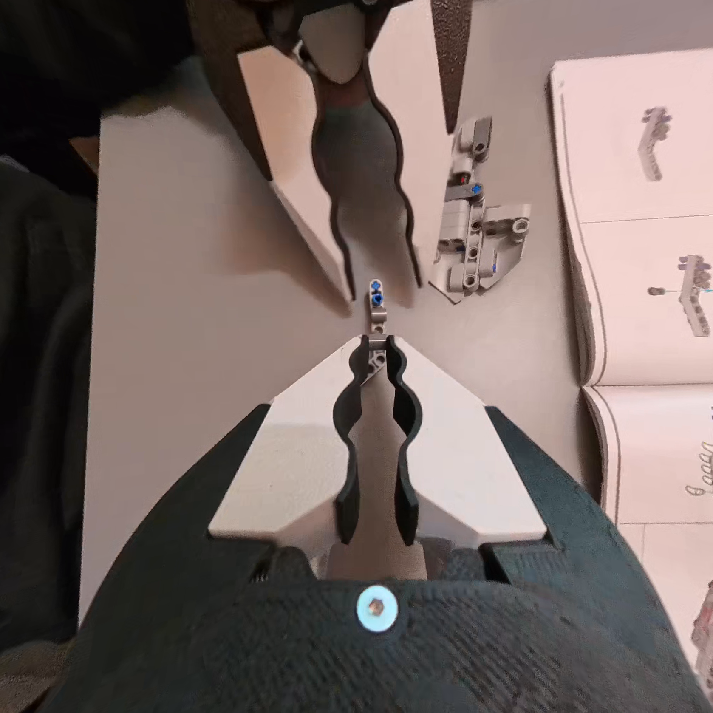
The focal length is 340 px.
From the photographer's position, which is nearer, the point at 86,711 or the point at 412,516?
the point at 86,711

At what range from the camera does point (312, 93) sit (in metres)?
0.134

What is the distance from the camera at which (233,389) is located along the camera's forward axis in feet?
0.675

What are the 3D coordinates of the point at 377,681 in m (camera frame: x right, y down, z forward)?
(0.003, 0.041, 0.041)

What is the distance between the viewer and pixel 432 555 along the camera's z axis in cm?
16.4

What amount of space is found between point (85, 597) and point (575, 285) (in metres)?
0.325

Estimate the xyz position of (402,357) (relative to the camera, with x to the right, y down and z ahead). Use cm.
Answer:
(1.6, 0.1, 11.5)

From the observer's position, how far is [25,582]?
0.210 meters

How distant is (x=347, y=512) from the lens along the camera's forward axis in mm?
72

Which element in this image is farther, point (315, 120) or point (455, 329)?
point (455, 329)

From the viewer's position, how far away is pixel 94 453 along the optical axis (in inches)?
8.29

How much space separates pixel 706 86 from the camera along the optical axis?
19.3 cm

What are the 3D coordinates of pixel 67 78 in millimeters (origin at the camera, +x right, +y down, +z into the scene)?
(-173, -168, 226)

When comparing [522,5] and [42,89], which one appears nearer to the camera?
[522,5]

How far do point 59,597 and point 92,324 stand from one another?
0.556ft

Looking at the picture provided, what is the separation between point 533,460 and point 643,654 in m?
0.035

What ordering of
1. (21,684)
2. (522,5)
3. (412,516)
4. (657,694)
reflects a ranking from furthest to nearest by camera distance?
(21,684)
(522,5)
(412,516)
(657,694)

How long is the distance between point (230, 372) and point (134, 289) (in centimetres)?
8.3

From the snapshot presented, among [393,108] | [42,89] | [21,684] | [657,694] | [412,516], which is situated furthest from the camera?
[21,684]

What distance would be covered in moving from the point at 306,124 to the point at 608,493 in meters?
0.213

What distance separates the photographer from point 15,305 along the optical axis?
0.224 metres

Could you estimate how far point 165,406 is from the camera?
21.0 centimetres

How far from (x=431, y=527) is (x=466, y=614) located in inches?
0.81
